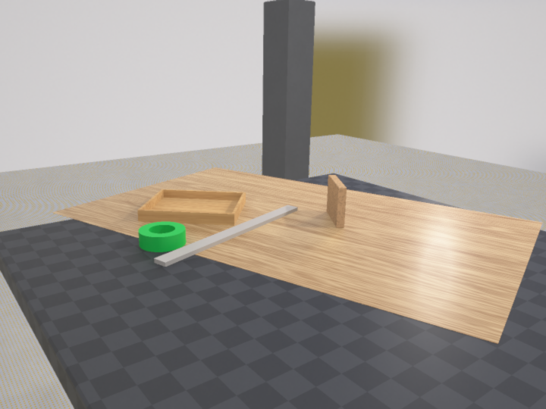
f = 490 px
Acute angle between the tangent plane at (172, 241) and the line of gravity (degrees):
0
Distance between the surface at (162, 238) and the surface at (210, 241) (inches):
2.3
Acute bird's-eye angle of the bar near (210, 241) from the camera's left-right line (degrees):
54
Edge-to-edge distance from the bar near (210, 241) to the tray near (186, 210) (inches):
0.5
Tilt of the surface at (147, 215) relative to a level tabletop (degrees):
90
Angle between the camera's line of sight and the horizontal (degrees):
17
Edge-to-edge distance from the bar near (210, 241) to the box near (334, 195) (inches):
1.7
